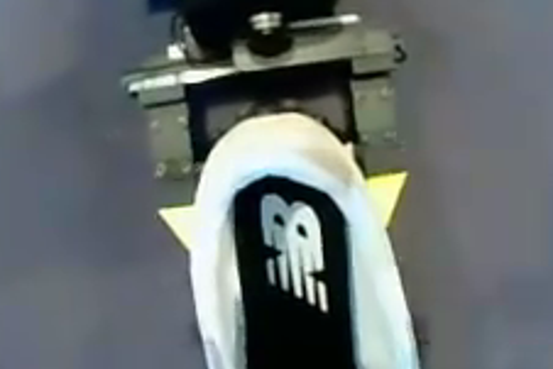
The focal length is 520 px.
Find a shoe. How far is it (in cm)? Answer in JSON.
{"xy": [299, 292], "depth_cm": 25.3}
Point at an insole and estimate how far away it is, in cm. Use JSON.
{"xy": [292, 243], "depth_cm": 25.3}
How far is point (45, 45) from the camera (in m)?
0.292
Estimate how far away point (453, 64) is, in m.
0.293
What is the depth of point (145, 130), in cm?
29.3
